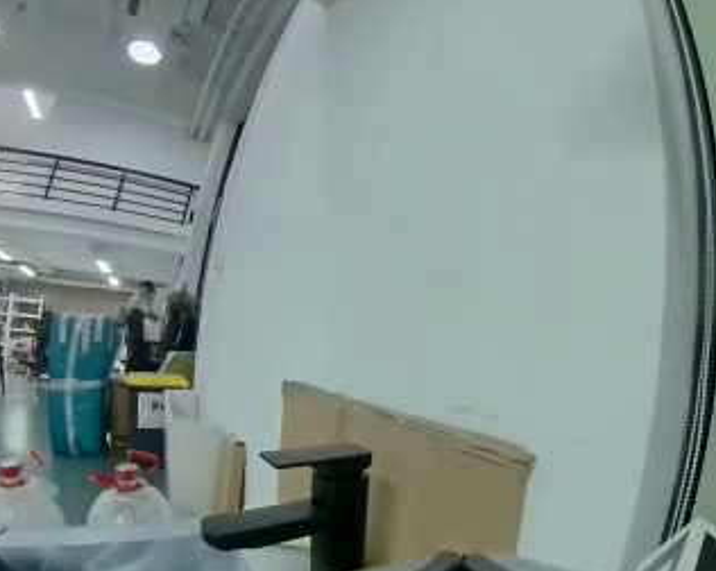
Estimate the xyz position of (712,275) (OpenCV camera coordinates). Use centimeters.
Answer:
(41.2, -4.6, 28.0)

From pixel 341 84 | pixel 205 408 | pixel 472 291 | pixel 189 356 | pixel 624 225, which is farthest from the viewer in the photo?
pixel 189 356

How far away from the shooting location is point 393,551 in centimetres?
31.0

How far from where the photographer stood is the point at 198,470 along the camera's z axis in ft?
3.703

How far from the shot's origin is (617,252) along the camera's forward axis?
0.214 meters

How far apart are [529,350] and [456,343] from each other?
96 millimetres

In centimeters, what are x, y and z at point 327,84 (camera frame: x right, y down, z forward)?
(-12.1, -64.8, 112.9)

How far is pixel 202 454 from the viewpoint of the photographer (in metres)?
1.154

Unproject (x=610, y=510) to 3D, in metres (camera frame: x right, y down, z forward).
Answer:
(0.169, 0.149, 0.154)

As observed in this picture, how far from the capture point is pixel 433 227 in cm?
44.3

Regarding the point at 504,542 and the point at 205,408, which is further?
the point at 205,408

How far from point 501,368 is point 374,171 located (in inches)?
18.53

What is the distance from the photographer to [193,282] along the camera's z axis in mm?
5870

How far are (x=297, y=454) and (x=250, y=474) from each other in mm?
823

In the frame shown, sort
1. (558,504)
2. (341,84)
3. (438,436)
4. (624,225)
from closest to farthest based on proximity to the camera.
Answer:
(558,504)
(624,225)
(438,436)
(341,84)

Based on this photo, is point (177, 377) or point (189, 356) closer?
point (177, 377)

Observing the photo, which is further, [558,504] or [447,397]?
[447,397]

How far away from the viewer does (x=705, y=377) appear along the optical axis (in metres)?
0.252

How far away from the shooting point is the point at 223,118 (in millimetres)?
6388

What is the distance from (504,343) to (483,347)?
2.7cm

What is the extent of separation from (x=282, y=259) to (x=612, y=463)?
936 millimetres

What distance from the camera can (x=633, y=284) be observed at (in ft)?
0.643

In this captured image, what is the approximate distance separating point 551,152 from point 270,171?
129.3cm
